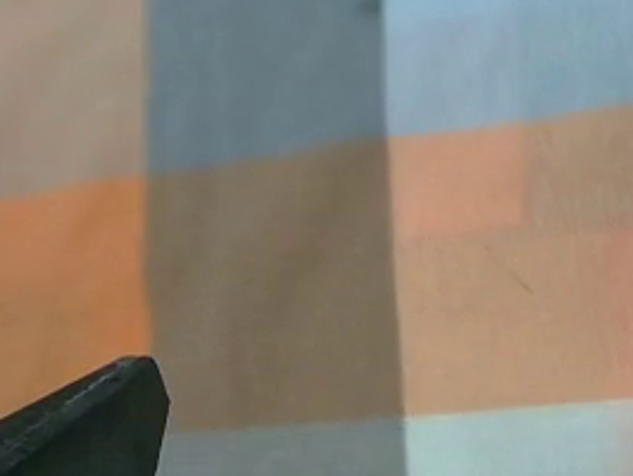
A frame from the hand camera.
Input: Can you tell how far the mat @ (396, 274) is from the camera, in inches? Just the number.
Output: 13.7
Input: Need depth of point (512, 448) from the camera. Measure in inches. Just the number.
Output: 12.6
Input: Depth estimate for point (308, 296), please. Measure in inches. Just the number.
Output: 14.1
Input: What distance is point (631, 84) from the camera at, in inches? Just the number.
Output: 12.9
